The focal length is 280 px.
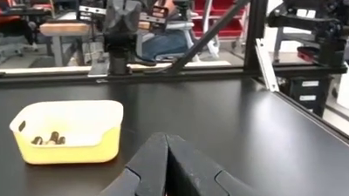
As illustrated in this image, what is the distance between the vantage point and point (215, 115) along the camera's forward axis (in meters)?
0.575

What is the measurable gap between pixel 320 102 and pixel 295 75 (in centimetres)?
13.3

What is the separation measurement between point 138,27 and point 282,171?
368 millimetres

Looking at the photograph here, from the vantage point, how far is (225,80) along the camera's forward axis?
2.589 ft

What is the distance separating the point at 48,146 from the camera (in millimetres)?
381

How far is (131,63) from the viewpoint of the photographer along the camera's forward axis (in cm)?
80.8

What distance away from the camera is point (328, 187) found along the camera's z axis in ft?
1.216

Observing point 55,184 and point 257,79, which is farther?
point 257,79

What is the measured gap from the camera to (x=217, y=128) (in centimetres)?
52.1

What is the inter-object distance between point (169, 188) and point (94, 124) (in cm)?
40.9

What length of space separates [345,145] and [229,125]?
17.9 cm

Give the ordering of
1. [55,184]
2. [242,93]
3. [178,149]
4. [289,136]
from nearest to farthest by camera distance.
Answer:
[178,149] → [55,184] → [289,136] → [242,93]

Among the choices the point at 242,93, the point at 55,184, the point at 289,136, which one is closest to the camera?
the point at 55,184

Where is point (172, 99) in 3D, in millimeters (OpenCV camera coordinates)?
(-7, 2, 654)

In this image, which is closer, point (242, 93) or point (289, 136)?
point (289, 136)

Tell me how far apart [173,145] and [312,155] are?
1.348ft

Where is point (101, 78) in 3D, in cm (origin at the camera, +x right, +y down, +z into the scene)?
(-19.7, -5.4, 74.5)

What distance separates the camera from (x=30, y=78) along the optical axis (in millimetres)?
753

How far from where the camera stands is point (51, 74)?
0.775m

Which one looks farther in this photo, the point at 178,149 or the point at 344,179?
the point at 344,179

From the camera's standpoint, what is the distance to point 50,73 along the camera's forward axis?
77.8 cm

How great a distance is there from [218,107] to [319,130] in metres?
0.185

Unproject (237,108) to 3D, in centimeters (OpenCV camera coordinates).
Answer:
(13.0, 2.2, 61.2)
